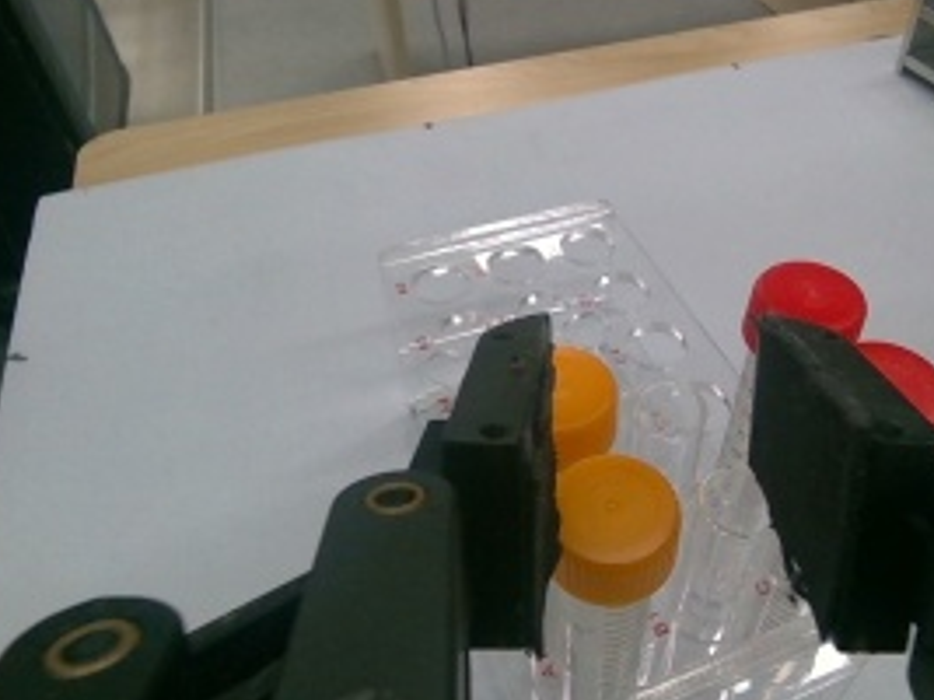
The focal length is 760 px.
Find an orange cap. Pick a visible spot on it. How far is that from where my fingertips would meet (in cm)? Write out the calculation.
Where the fingertips would meet: at (644, 380), depth ~ 11.2 cm
Orange cap: at (617, 495), depth ~ 10.9 cm
Ahead = object depth - fingertip depth = 10.9 - 11.2 = -0.3 cm
Right of the fingertips ~ -0.4 cm
Down from the fingertips ~ 1.6 cm
Distance = sqrt(ahead**2 + right**2 + down**2) = sqrt((-0.3)**2 + (-0.4)**2 + 1.6**2) = 1.7 cm
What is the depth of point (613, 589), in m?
0.111
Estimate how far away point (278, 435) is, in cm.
27.7
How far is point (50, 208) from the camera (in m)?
0.377
